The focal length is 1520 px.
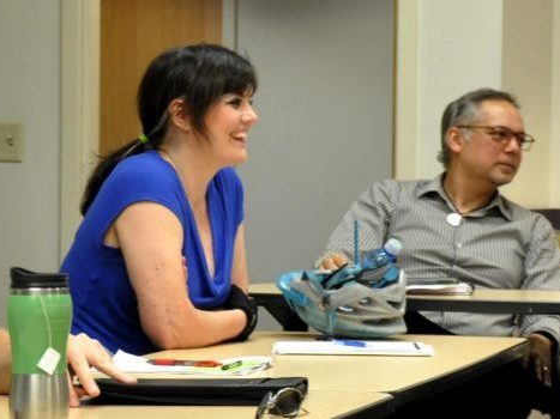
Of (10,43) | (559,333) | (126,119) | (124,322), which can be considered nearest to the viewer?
(124,322)

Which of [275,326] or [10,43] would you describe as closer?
[10,43]

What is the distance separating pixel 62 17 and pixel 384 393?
9.68 ft

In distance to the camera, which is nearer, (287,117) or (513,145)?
(513,145)

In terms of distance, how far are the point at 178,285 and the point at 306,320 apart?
0.37 m

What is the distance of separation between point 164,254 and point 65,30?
2.24m

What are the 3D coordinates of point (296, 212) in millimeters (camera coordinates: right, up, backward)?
(74, -13, -6664)

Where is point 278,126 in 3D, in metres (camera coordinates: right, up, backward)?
(-0.01, 0.36, -6.61)

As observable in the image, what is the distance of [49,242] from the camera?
4.97 meters

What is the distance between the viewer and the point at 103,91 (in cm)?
575

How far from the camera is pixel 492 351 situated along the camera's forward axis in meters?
2.93

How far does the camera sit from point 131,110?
5870 millimetres

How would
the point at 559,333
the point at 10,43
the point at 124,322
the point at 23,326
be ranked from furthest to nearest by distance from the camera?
1. the point at 10,43
2. the point at 559,333
3. the point at 124,322
4. the point at 23,326

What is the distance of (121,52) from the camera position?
5.85m

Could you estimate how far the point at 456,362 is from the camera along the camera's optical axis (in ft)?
8.93

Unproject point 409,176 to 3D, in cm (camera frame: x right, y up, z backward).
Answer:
(43, 11, -506)

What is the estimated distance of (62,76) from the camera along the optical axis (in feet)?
16.1

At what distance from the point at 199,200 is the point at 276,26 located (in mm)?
3564

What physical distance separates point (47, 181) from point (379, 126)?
2.03 metres

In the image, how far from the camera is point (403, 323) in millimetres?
3073

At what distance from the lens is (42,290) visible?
5.72 ft

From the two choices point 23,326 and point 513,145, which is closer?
point 23,326

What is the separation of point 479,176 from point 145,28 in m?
2.19
